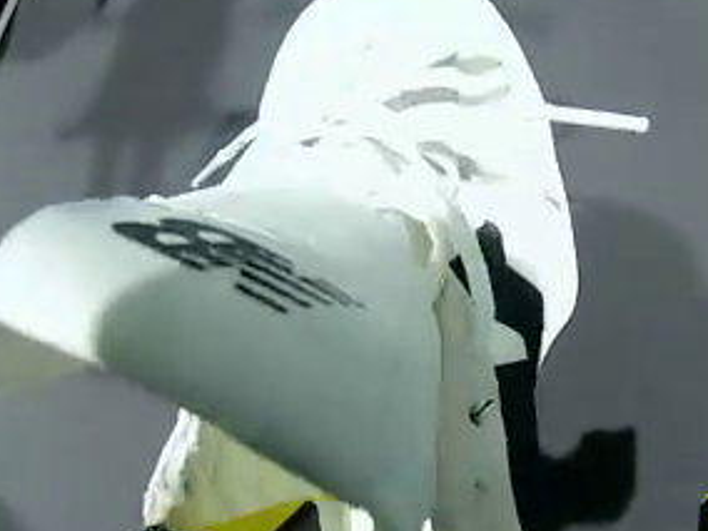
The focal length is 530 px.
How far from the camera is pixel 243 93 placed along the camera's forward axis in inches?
9.37

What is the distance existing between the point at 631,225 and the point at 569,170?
33 mm

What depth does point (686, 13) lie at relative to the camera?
7.40 inches

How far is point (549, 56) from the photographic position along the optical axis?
0.661ft

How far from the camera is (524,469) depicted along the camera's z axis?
17.9 cm

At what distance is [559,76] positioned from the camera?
19.9 centimetres

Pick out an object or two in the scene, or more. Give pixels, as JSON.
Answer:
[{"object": "tongue", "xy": [203, 295]}]

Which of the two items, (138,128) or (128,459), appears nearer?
(128,459)

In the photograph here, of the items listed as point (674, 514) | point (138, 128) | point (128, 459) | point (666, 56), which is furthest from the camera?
point (138, 128)

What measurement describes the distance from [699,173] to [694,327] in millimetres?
64

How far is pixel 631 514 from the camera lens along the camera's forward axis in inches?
6.48

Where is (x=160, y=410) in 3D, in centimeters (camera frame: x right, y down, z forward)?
(-9.2, 6.2, 22.6)

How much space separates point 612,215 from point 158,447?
0.723 ft

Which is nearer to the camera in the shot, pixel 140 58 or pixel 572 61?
pixel 572 61

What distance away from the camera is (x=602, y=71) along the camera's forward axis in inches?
7.66

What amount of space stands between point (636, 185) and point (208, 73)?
205 mm

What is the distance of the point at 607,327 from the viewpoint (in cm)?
17.9

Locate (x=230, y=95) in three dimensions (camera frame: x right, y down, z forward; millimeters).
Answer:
(-62, -80, 240)
